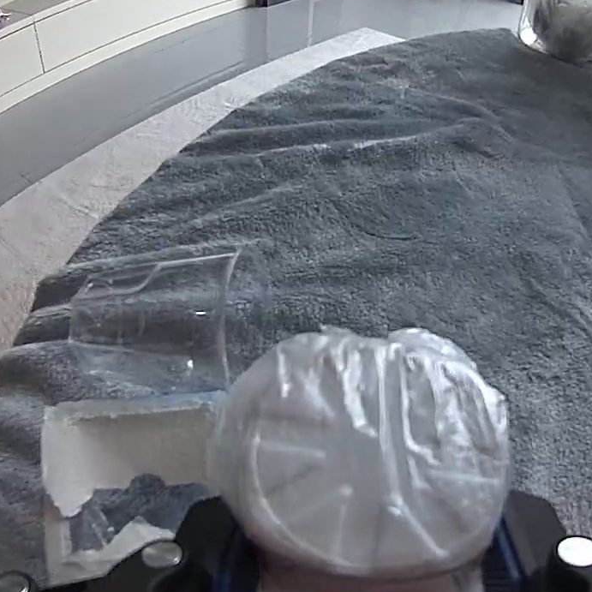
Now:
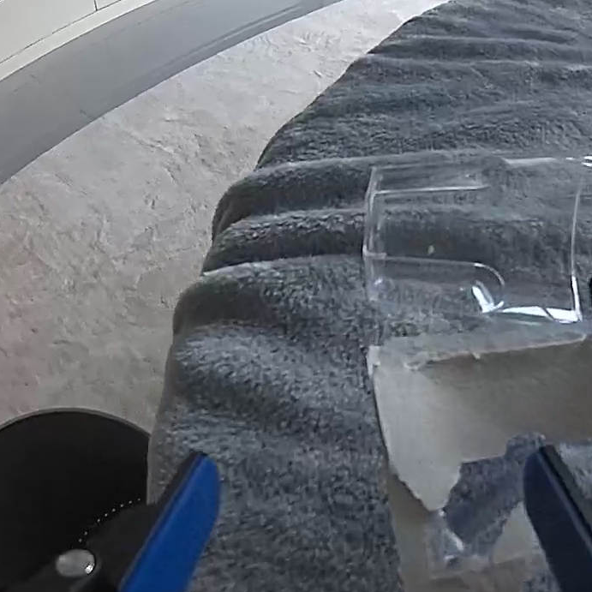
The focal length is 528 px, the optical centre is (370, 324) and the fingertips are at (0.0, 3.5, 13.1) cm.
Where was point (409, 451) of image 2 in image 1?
[57, 477]
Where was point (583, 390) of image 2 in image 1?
[194, 444]
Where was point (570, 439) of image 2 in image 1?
[179, 479]
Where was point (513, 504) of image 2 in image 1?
[127, 521]
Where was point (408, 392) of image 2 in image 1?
[64, 439]
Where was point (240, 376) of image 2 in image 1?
[8, 424]
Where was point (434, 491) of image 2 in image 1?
[70, 504]
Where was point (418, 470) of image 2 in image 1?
[61, 489]
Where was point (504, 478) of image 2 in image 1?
[125, 501]
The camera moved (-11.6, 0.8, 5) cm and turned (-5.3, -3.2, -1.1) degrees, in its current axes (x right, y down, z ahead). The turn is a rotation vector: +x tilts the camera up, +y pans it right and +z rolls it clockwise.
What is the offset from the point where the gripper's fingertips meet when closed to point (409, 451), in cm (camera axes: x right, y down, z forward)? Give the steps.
Same point in image 1: (57, 477)
Lens distortion: too large to triangulate
Estimated depth ≈ 12.4 cm
Right of the camera = (x − centre x) × depth ÷ focal length = (409 − 370) × 12.4 ÷ 528 = 0.9 cm
Down from the camera = (y − centre y) × depth ÷ focal length = (451 − 324) × 12.4 ÷ 528 = 3.0 cm
From the fingertips = (right, down, depth) − fingertips = (0.9, 3.0, 12.4) − (0.0, 3.5, 13.1) = (0.9, -0.5, -0.7) cm
Would the fingertips close on that exact spot? yes
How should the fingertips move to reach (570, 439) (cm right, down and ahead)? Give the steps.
Same point in image 1: (179, 479)
Lens distortion: too large to triangulate
Estimated depth ≈ 13.6 cm
Right of the camera ≈ 5.5 cm
Down from the camera ≈ 3.2 cm
From the fingertips = (right, down, depth) − fingertips = (5.5, 3.2, 13.6) − (0.0, 3.5, 13.1) = (5.5, -0.3, 0.5) cm
Would the fingertips close on that exact spot? no
